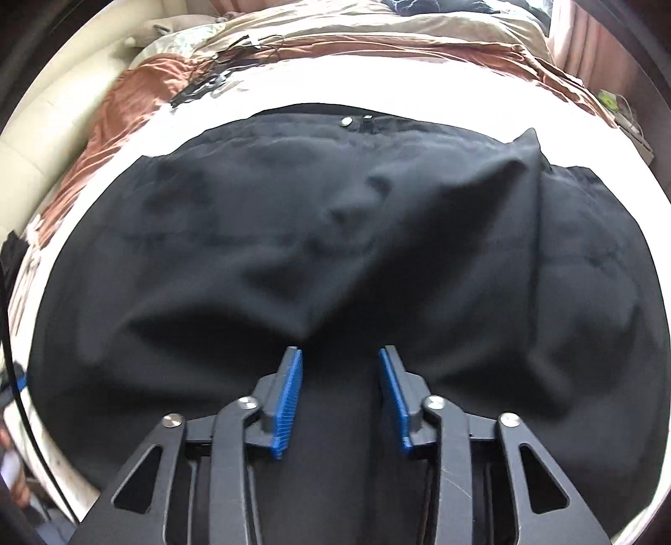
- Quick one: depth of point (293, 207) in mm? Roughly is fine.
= 141
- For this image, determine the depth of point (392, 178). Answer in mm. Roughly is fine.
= 141
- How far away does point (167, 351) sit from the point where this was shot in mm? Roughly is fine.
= 109
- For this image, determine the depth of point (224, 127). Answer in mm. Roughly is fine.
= 197
